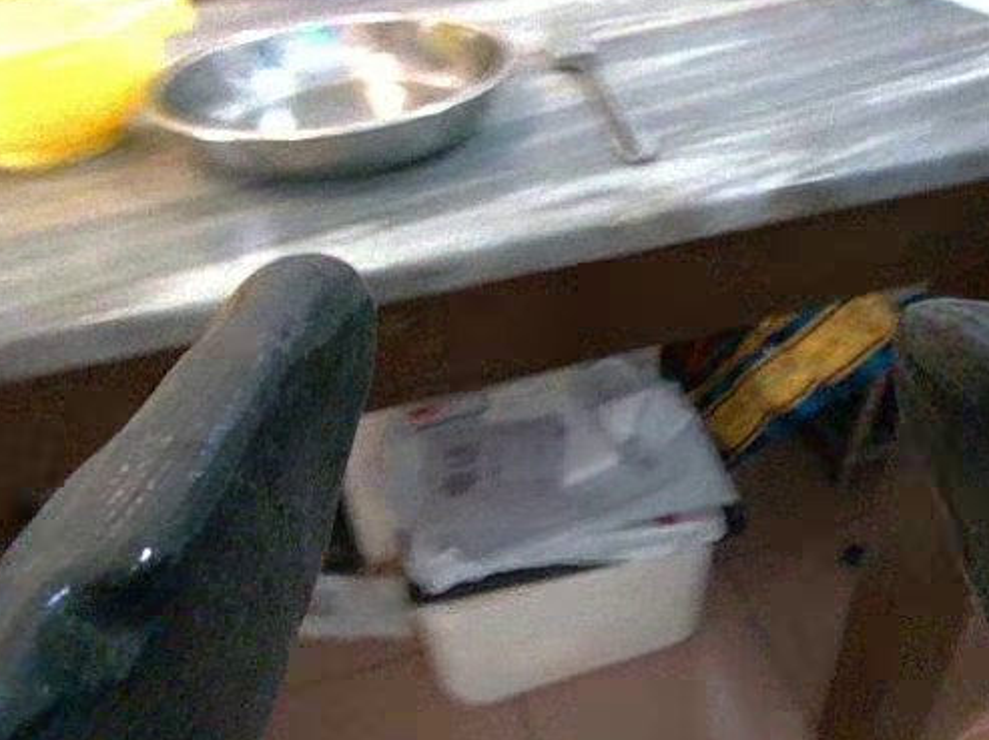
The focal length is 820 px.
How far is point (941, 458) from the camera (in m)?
0.091
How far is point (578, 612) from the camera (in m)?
0.830
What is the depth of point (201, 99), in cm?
37.0
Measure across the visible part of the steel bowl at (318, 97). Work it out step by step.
True size ≈ 14.5 cm
Edge pixels: (149, 111), (499, 83)
Size in the image = √((499 - 149)² + (111 - 83)²) = 351 px
